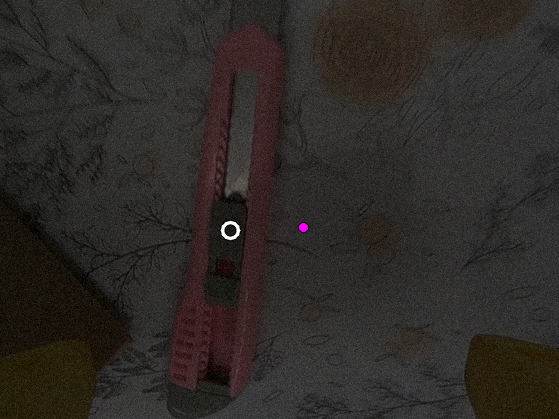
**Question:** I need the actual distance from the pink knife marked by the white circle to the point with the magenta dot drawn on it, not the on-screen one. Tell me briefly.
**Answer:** That's roughly 29 millimeters.

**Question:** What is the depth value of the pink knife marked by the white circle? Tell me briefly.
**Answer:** Somewhere near 160 millimeters.

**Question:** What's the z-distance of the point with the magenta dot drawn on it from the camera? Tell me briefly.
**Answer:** 170 millimeters from the camera.

